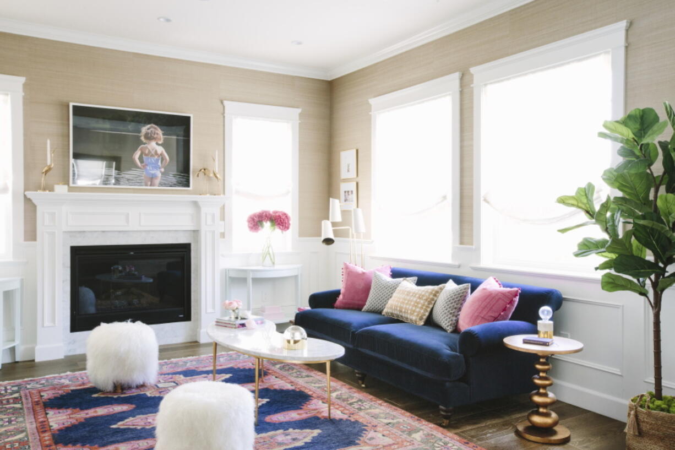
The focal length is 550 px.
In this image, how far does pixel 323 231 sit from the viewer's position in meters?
5.36

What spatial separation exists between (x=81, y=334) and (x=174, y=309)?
908 mm

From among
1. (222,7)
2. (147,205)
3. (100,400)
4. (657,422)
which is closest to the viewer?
(657,422)

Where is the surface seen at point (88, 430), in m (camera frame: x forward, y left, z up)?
(3.28, 1.48, -1.22)

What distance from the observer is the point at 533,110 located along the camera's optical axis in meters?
4.29

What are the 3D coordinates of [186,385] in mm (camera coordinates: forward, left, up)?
(2969, 813, -862)

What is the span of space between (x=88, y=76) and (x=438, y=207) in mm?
3621

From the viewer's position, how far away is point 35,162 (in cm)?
514

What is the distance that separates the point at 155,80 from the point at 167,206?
131 cm

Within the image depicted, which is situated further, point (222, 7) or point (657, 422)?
point (222, 7)

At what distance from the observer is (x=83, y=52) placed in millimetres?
5359

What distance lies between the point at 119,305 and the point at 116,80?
7.41 ft

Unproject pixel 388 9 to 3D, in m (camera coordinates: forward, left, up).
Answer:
(4.65, -0.43, 1.82)

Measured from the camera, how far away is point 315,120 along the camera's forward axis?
668cm

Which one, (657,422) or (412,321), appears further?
(412,321)

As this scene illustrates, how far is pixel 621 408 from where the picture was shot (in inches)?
141

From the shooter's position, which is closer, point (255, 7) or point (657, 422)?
point (657, 422)

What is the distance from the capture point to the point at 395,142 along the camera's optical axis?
5730 mm

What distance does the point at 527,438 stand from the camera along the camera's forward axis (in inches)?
128

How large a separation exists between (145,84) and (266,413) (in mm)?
3709

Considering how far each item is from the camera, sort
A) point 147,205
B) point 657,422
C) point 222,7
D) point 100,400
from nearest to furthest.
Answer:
point 657,422, point 100,400, point 222,7, point 147,205

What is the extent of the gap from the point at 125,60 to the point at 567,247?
4496 mm

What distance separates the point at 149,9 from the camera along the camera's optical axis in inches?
184
